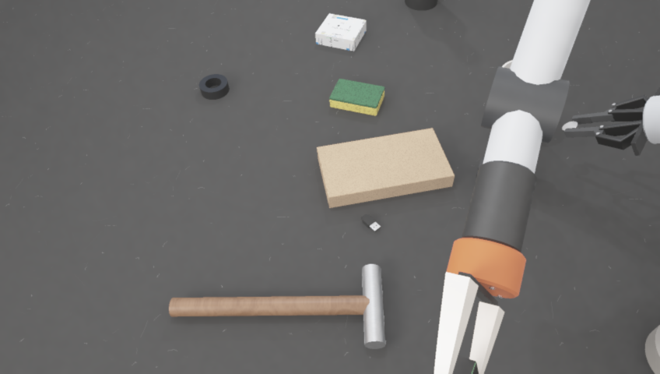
Camera-to-hammer near (300, 306) range? Tell me briefly. Answer: It's 649 millimeters away.
Estimate depth: the sponge near (357, 97). Tell me briefly. Answer: 909 millimeters.
I want to know how far the box near (384, 167) is from the camera. Tell me briefly. Answer: It's 791 millimeters away.
What's the camera depth reading for the spot at (80, 297)? Tell me briefly. Answer: Its depth is about 700 millimeters.
Estimate the camera's range to the spot at (219, 302). Tell me briefly. Answer: It's roughly 657 millimeters from the lens.
What's the distance from my viewpoint to the spot at (393, 250)? Tell me briefly. Answer: Roughly 725 millimeters.
